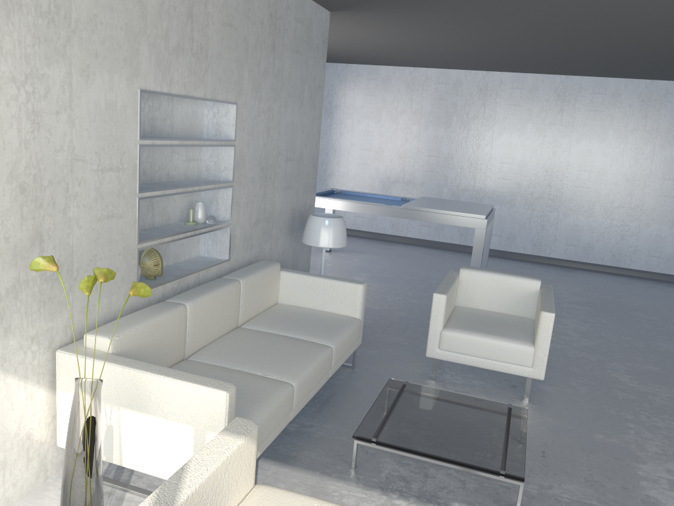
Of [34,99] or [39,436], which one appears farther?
[39,436]

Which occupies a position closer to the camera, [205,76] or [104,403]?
[104,403]

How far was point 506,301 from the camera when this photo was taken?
4196 millimetres

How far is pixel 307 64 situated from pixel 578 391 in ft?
10.1

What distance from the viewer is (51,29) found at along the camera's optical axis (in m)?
2.17

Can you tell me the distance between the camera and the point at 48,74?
2.19 meters

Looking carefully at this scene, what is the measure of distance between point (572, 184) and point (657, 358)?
354cm

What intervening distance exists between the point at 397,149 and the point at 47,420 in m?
6.68

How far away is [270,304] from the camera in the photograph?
391 centimetres

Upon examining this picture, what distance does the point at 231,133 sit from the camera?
3597 mm

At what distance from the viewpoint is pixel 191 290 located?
10.3 feet

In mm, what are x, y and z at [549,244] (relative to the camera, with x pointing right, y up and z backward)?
(2891, 121, -7951)

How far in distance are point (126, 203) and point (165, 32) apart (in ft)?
2.79

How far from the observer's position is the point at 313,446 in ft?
9.67

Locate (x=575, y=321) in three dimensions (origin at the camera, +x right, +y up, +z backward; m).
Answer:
(2.25, -0.64, -5.50)

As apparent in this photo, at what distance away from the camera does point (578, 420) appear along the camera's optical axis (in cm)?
349

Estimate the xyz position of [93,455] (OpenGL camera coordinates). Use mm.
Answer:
(-837, -694, -2003)

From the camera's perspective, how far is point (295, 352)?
314 cm

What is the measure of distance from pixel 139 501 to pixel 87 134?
60.4 inches

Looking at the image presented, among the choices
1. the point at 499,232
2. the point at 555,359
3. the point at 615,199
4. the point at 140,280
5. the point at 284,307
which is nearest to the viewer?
the point at 140,280

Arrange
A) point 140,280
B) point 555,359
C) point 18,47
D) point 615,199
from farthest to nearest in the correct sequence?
point 615,199, point 555,359, point 140,280, point 18,47

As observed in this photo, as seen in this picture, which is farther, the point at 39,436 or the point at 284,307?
the point at 284,307

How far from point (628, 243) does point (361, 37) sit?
4.45 meters
